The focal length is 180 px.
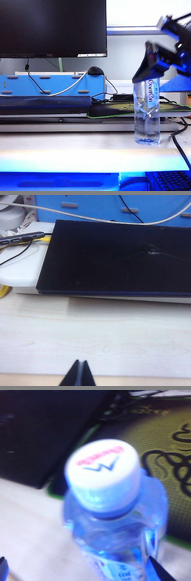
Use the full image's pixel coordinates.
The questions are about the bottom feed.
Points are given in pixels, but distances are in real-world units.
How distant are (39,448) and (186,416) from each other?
0.221 meters

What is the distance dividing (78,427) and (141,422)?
98 millimetres

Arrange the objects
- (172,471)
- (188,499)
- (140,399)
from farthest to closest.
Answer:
1. (140,399)
2. (172,471)
3. (188,499)

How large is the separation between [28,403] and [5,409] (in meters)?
0.052

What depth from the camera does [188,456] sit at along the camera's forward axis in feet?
0.725

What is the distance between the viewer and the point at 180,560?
0.155m

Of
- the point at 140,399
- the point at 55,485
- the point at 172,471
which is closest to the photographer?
the point at 172,471

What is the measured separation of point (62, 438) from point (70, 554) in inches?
6.33

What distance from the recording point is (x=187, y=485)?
19.6 centimetres

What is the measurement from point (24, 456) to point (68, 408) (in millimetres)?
123

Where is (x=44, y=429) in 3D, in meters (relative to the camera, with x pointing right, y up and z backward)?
(-0.082, 0.091, -0.297)

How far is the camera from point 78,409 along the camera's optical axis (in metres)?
0.312

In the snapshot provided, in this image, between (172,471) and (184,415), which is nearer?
(172,471)

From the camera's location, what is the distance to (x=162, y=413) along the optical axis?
0.290 m

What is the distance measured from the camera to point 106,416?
0.312 meters

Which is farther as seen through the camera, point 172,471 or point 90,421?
point 90,421

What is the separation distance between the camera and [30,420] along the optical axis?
326 millimetres

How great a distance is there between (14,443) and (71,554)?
0.644 feet

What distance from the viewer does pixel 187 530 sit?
168mm

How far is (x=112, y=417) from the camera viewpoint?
0.310 metres

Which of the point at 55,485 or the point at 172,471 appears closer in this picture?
the point at 172,471

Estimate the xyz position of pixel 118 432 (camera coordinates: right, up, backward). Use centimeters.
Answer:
(3.5, 8.2, -28.1)

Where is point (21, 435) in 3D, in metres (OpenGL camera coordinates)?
(-0.122, 0.082, -0.301)
